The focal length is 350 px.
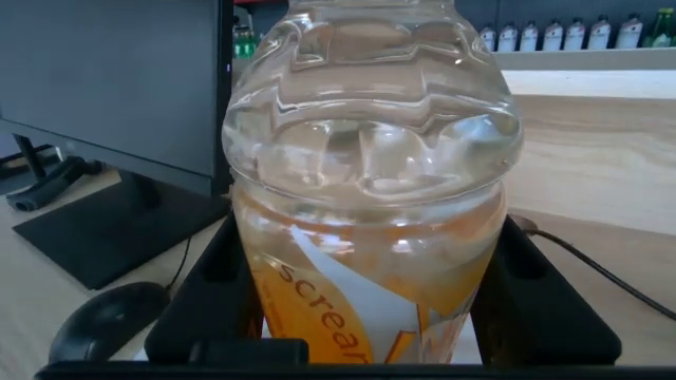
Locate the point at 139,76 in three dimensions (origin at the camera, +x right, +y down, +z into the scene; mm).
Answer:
(-164, -93, 283)

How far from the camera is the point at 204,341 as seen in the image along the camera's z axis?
0.210ft

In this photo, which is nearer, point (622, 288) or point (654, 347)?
point (654, 347)

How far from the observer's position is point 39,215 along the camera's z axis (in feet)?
1.526

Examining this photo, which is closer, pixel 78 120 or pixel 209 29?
pixel 209 29

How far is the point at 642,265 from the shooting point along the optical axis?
30.6 centimetres

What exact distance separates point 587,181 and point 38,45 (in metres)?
0.627

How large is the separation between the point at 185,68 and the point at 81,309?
20.3 cm

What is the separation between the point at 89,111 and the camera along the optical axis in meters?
0.345

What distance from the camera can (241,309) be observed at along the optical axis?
0.073 m

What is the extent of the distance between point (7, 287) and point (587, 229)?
58.3cm

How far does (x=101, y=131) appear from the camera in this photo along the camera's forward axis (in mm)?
337

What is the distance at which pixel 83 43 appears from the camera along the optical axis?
0.328m

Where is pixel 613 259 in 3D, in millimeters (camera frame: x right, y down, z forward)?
(254, 65, 316)

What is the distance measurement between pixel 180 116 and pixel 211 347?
238mm

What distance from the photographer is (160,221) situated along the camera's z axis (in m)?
0.409

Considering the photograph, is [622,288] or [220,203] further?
[220,203]
